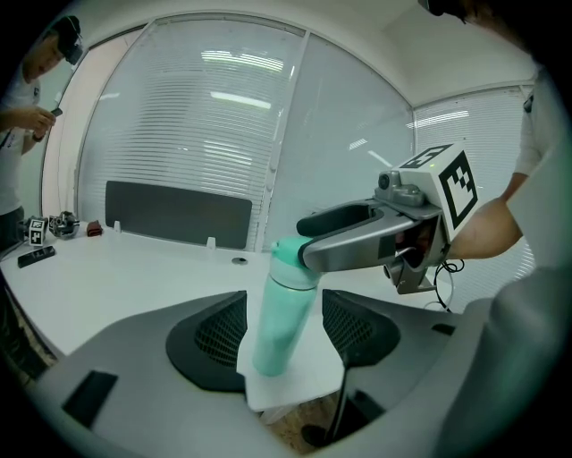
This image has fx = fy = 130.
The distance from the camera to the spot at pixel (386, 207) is 4.7 inches.
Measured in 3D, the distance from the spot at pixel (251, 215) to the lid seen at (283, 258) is 21.8 inches.
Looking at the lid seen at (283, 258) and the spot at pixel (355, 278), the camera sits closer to the lid seen at (283, 258).
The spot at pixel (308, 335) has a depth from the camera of 10.0 inches.
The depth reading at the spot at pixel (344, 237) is 3.8 inches.
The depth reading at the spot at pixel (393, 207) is 4.3 inches.
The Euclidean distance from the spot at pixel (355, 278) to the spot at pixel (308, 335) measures 16.4 inches.
